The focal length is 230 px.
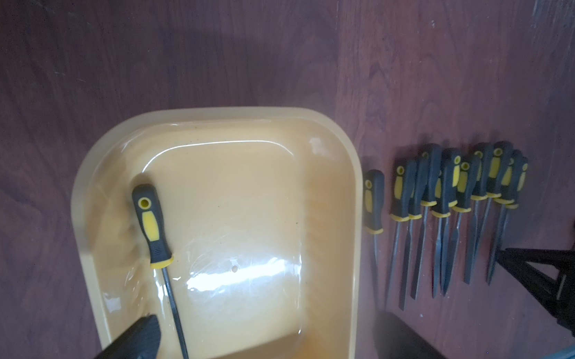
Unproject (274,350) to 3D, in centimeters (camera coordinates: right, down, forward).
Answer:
(-1.3, 16.4, 22.9)

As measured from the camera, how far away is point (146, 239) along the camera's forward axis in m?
0.161

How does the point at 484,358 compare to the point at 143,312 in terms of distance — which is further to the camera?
the point at 484,358

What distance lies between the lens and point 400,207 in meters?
0.250

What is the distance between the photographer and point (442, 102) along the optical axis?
0.851 ft

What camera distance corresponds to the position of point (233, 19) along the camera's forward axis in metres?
0.174

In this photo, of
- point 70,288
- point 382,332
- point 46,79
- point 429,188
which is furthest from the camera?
point 429,188

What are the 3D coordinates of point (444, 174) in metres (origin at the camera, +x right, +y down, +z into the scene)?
(0.162, -0.004, 0.256)

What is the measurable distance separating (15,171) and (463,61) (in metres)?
0.394

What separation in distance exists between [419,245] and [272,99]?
232 millimetres

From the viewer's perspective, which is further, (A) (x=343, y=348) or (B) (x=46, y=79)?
(A) (x=343, y=348)

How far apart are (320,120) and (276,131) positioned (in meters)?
0.065

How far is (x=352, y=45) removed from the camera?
0.694 ft

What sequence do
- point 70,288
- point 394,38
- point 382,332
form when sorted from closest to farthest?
1. point 382,332
2. point 70,288
3. point 394,38

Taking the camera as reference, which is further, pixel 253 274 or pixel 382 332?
pixel 253 274

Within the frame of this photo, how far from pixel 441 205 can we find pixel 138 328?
29.0cm

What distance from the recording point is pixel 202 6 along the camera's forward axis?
165 millimetres

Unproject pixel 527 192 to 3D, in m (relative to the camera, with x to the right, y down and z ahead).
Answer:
(0.322, 0.017, 0.339)

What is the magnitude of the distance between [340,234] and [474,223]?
23.4 cm

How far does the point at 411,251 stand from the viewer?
0.282 meters

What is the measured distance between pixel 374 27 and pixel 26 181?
292mm

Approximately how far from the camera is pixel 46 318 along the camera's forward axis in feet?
0.519

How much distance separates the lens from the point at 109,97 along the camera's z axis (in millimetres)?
153
